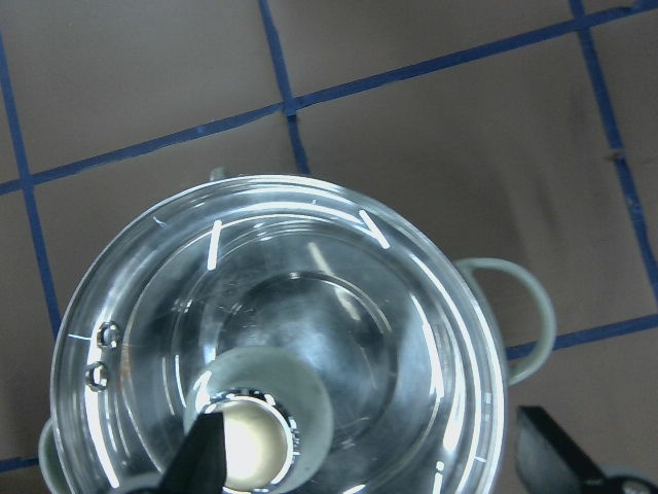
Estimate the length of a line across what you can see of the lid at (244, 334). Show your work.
Actual span ≈ 23.2 cm
Edge pixels: (60, 334), (494, 334)
Span in the image = 494 - 60 = 434 px
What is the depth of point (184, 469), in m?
0.11
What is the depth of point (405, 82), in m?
0.39
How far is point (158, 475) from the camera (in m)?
0.29
